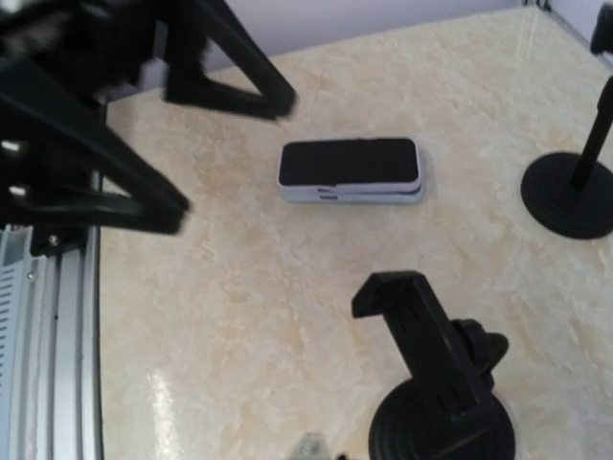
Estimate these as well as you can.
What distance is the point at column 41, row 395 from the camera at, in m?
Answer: The camera is 0.413 m from the point at column 41, row 395.
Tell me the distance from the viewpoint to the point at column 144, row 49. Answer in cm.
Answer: I'd estimate 22.5 cm.
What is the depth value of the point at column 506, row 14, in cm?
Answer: Depth: 71.2 cm.
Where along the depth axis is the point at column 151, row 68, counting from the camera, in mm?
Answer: Roughly 708 mm from the viewpoint.
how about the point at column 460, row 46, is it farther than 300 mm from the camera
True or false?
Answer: True.
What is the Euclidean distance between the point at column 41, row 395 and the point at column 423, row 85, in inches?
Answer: About 22.4 in.
